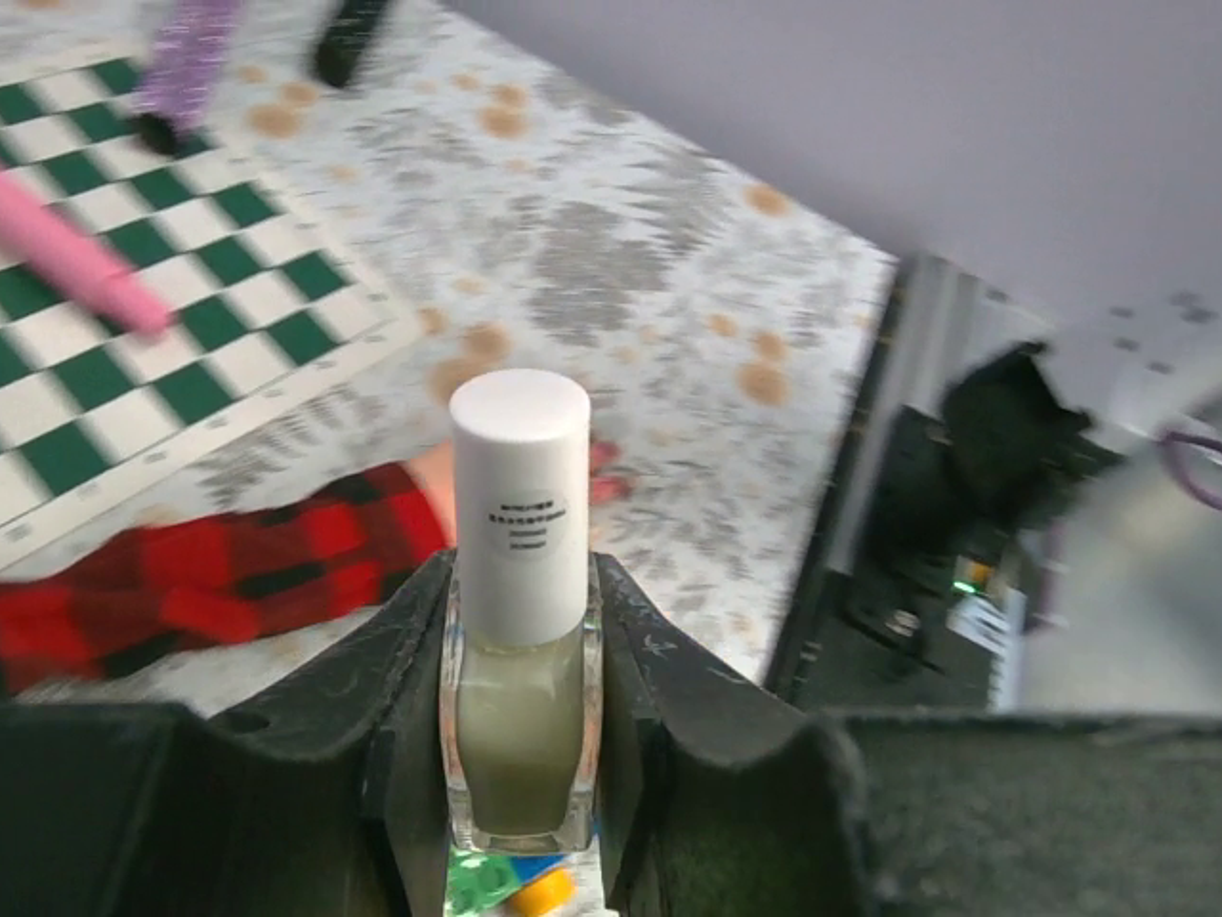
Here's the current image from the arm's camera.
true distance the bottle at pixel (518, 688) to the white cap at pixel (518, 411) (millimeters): 33
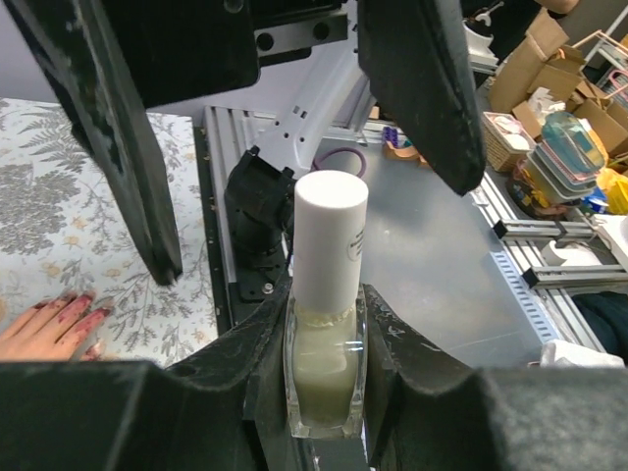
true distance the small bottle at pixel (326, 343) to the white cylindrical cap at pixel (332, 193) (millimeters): 38
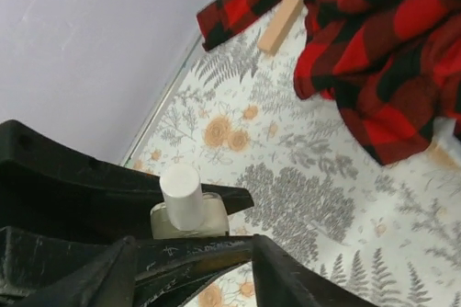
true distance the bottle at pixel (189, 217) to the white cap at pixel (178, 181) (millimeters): 19
